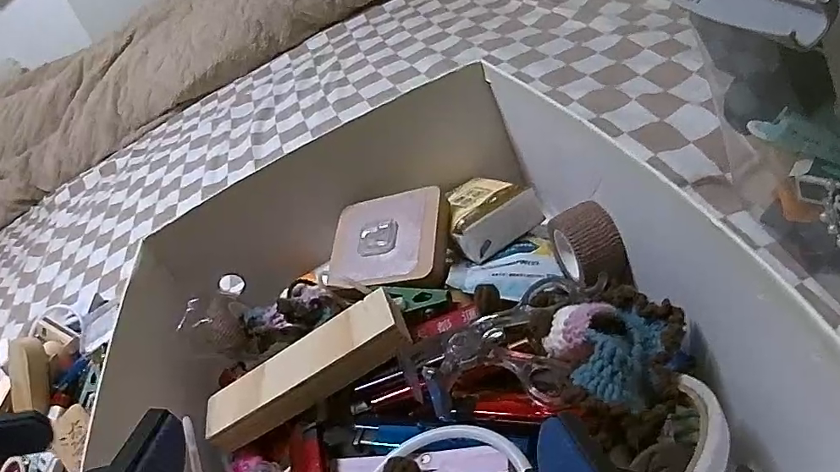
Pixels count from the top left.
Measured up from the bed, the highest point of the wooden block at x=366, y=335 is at 0.07 m.
